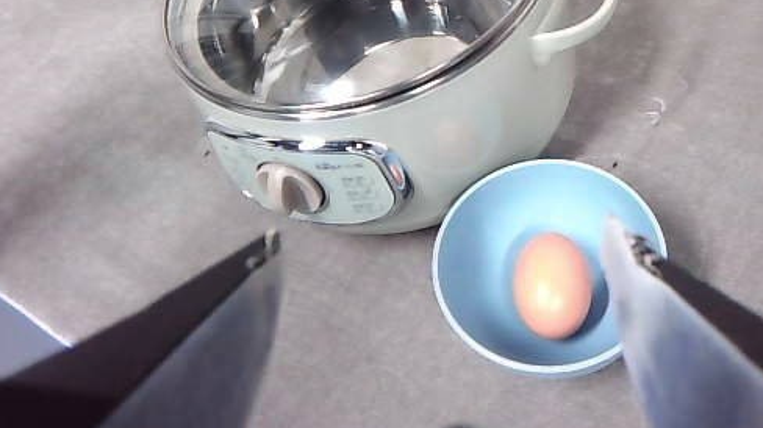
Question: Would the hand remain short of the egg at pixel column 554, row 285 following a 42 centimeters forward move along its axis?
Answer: no

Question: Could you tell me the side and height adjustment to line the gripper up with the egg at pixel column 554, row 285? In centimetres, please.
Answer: 5.5 centimeters to the right and 14.4 centimeters down

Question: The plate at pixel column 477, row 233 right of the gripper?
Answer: yes

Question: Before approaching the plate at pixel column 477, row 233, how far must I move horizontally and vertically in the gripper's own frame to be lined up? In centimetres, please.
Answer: 1.6 centimeters to the right and 13.5 centimeters down

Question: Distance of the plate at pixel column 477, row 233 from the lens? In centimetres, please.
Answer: 39.9 centimeters

